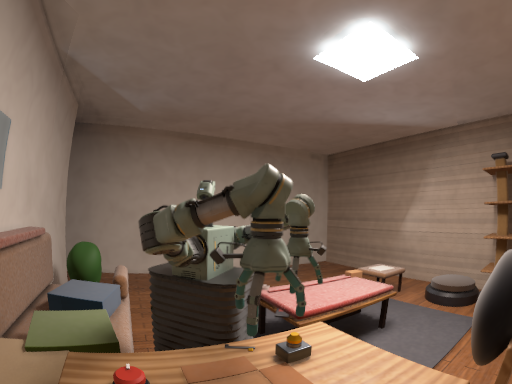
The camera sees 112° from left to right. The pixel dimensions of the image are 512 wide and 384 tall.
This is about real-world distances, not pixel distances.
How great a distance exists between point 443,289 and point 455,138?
248.2 centimetres

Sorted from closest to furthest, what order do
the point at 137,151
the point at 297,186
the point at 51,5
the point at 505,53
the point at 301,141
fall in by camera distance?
the point at 51,5 < the point at 505,53 < the point at 137,151 < the point at 301,141 < the point at 297,186

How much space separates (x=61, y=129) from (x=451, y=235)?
587.9 centimetres

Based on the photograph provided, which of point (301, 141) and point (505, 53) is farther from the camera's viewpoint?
point (301, 141)

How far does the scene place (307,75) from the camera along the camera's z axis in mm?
2603

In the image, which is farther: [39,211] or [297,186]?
[297,186]

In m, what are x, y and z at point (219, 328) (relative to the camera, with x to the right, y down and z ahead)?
(-0.143, 0.534, 0.923)

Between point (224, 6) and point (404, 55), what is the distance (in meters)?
1.577

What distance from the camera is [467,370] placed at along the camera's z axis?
118.3 cm

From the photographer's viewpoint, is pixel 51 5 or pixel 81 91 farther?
pixel 81 91

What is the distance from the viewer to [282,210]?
1.500 feet

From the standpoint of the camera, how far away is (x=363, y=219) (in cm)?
529.2

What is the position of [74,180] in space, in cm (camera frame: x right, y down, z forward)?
(-321.0, -20.3, 386.3)

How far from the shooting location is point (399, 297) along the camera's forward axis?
10.340 ft

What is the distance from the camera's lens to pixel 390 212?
4672mm

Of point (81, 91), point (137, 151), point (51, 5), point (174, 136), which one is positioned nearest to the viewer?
point (51, 5)

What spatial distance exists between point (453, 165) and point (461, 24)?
288.5cm

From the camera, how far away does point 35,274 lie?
1.422 meters

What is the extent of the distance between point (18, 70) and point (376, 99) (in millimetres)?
3746

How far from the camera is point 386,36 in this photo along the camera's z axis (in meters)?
1.643

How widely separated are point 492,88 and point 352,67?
191.7 centimetres

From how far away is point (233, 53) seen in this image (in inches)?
87.77

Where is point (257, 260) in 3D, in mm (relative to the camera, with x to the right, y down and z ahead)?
(3, 115, 429)
